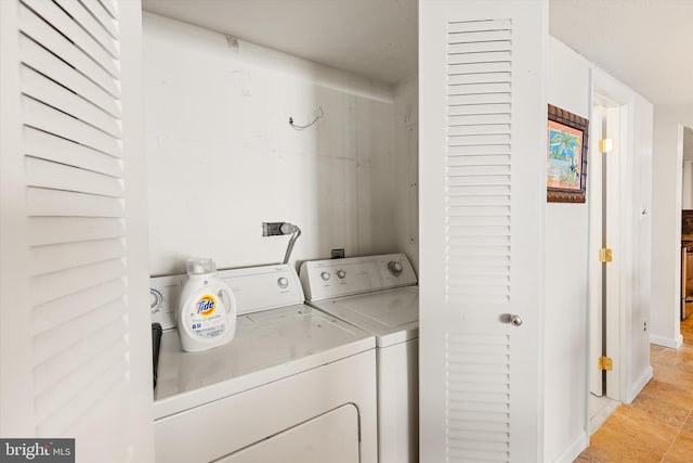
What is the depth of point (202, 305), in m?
1.218
